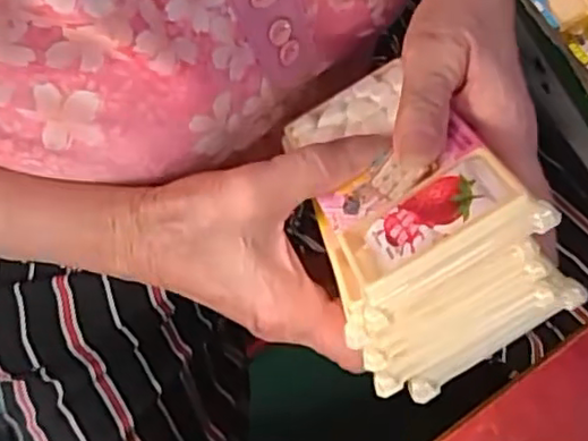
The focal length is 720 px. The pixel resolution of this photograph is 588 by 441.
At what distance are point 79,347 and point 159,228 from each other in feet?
0.690

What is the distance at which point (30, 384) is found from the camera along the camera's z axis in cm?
49.3

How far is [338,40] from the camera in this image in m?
0.361

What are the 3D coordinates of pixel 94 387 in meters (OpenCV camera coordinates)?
(-0.126, 0.104, 0.487)

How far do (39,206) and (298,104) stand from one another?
0.140m

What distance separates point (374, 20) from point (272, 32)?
66 mm

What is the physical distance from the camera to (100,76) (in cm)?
29.2

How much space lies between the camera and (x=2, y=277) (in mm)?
475

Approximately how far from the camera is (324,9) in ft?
1.106

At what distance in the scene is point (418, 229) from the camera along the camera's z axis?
26.2 cm

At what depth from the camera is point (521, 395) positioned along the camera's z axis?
313 mm

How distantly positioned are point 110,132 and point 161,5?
0.059m

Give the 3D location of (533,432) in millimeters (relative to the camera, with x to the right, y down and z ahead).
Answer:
(102, 89, 309)

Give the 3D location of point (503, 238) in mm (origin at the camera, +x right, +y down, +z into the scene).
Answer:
(77, 6, 258)

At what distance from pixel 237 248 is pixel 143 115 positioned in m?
0.069

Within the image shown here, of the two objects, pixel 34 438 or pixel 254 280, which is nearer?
pixel 254 280

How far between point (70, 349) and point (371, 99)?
0.268m

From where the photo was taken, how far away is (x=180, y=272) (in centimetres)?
30.6

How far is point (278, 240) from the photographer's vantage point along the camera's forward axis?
301 mm
